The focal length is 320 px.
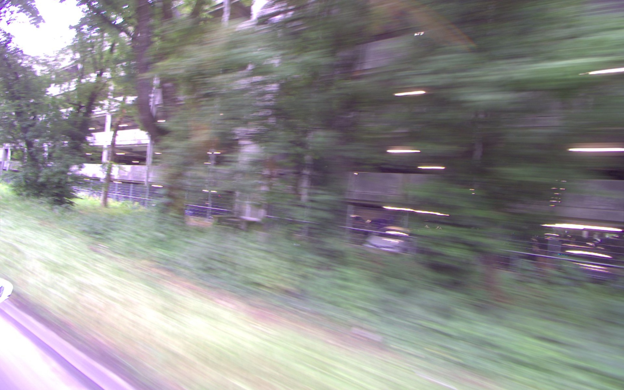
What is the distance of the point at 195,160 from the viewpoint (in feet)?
19.2

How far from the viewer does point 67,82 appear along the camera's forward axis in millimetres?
14564

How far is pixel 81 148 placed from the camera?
15.4m

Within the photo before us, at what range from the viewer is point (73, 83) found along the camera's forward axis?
43.8 ft

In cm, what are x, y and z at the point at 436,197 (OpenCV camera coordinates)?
(163, -8, 424)

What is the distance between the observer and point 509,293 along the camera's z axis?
24.7 feet

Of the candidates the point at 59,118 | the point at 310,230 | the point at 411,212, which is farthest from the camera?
the point at 59,118

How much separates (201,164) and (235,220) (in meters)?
2.21

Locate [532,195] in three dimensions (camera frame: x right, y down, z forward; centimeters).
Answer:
(287, -11, 422)

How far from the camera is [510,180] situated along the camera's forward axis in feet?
13.1

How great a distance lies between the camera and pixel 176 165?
5951 mm

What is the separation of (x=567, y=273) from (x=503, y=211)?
7.55m

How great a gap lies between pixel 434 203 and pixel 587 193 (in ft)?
5.21

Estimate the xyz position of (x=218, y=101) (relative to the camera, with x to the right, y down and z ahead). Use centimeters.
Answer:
(-130, -134, 438)

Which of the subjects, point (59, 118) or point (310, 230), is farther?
point (59, 118)

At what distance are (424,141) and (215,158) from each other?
3.50 m

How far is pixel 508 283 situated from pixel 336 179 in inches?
262

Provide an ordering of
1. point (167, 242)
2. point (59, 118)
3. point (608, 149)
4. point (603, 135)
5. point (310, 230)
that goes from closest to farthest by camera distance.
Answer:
point (603, 135)
point (310, 230)
point (167, 242)
point (608, 149)
point (59, 118)

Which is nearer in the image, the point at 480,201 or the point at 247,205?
the point at 480,201

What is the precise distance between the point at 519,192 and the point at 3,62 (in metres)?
15.0

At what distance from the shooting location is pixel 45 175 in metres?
12.5

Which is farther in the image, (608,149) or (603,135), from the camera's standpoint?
(608,149)

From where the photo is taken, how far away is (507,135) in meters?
3.84
